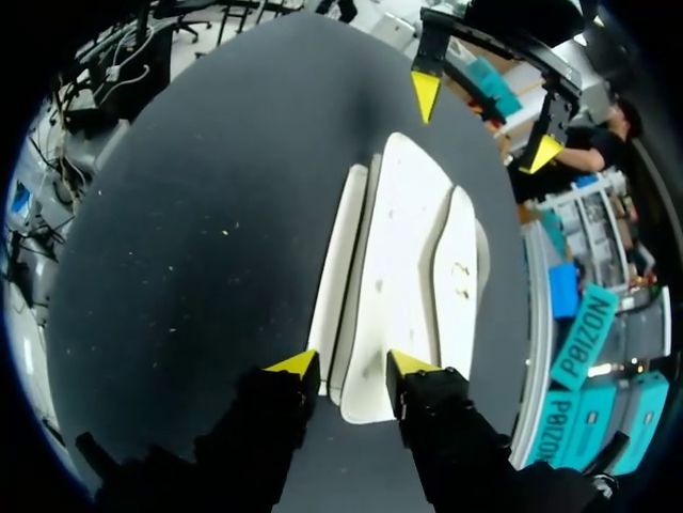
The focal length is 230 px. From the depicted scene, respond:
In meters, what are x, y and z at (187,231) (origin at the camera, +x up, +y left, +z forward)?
(0.023, 0.113, 0.122)

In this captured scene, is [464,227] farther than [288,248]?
Yes

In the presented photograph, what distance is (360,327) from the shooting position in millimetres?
112

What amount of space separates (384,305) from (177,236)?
0.142 metres

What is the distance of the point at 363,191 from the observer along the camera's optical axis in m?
0.203

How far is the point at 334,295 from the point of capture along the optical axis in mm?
168

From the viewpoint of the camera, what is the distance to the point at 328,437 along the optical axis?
0.138 meters

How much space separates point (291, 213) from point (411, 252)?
3.65 inches

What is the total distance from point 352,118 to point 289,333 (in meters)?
0.236

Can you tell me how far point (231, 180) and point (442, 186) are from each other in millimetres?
173

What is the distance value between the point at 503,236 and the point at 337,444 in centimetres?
42.2

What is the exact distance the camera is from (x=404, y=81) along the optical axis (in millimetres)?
330

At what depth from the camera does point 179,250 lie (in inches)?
4.63

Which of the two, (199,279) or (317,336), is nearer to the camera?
(199,279)

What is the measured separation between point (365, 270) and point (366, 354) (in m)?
0.044

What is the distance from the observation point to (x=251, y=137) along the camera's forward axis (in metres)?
0.158

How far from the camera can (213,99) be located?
0.471 feet

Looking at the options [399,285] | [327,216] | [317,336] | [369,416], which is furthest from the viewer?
[327,216]

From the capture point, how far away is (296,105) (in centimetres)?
18.9

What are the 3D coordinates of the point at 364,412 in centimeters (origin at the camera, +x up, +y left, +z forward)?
(-7.7, -0.6, 10.2)

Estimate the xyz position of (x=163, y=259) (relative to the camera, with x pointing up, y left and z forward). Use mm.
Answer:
(4, 125, 110)

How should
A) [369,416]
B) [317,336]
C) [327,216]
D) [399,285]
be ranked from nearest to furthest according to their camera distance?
[369,416] → [399,285] → [317,336] → [327,216]

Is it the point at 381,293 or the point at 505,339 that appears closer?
the point at 381,293
